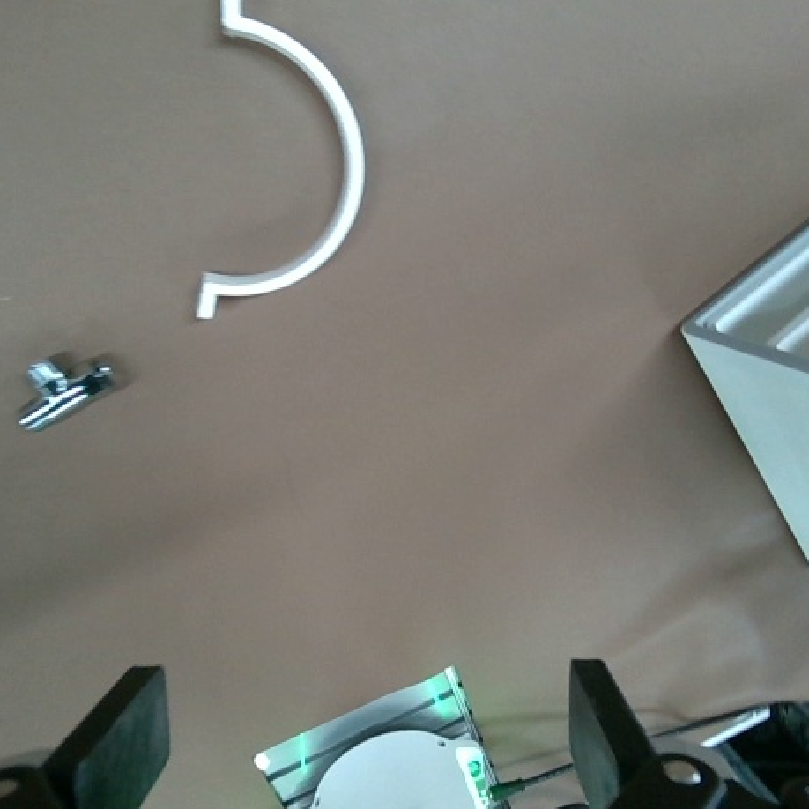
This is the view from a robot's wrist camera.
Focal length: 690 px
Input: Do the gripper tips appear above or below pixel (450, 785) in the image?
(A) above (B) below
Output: A
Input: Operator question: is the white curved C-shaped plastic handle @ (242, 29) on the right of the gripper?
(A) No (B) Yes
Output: A
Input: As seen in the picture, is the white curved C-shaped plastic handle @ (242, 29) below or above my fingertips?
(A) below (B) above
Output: B
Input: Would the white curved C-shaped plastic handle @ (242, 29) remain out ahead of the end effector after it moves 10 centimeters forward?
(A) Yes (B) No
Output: A
